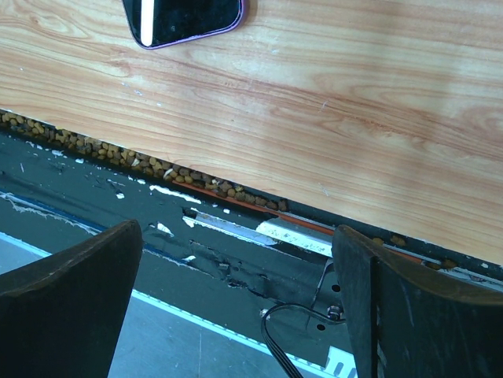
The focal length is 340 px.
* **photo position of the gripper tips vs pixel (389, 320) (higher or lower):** higher
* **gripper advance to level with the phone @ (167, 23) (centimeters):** 10.3
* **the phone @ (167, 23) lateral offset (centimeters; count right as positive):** -3.9
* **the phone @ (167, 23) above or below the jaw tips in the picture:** above
